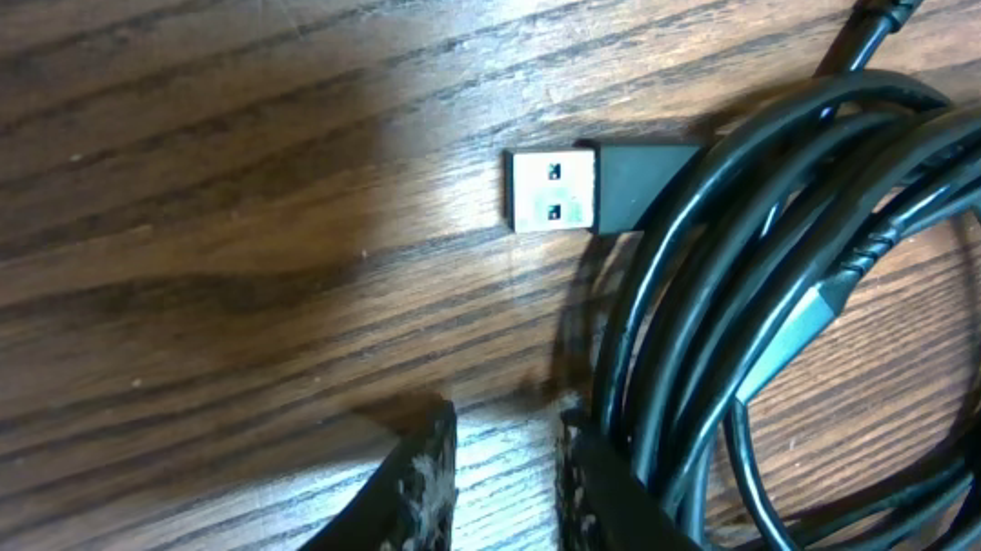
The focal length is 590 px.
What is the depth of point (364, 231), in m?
0.09
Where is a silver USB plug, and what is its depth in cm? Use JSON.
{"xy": [552, 175], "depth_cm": 9.0}
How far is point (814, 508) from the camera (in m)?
0.14
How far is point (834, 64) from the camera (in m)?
0.10
